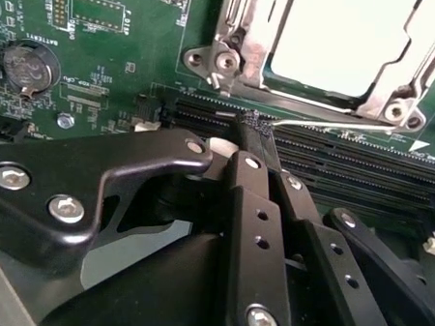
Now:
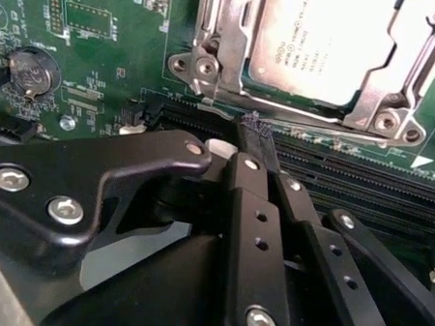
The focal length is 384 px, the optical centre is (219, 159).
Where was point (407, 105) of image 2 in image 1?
[414, 95]
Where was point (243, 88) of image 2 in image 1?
[263, 82]
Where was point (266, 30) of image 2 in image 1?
[292, 26]
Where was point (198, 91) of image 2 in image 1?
[217, 85]
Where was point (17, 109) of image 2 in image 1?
[5, 108]
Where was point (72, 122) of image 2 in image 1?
[70, 119]
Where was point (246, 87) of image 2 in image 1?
[266, 81]
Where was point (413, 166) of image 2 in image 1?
[411, 150]
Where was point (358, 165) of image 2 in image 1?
[363, 151]
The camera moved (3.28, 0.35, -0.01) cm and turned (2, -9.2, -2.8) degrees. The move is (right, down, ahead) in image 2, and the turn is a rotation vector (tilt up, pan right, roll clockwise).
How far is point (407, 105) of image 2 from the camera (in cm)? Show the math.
Same point in image 1: (414, 95)
Lens distortion: small
With the camera's turn undone = (414, 95) rotated by (-2, 9.2, 2.8) degrees = (501, 115)
Disparity in x = 501 - 407 = 94 px
Pixels from centre = 501 - 219 = 282 px
Depth = (focal length · move right - pixels from centre · move ahead) / disparity = (384 · 3.28 - 282 · (-0.01)) / 94 = (1259.52 - (-2.82)) / 94 = 1262.34 / 94 = 13.4 cm
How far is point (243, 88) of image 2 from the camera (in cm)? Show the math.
Same point in image 1: (263, 82)
Lens distortion: small
With the camera's turn undone = (263, 82) rotated by (-2, 9.2, 2.8) degrees = (330, 97)
Disparity in x = 330 - 243 = 87 px
Pixels from centre = 330 - 219 = 111 px
Depth = (focal length · move right - pixels from centre · move ahead) / disparity = (384 · 3.28 - 111 · (-0.01)) / 87 = (1259.52 - (-1.11)) / 87 = 1260.63 / 87 = 14.5 cm
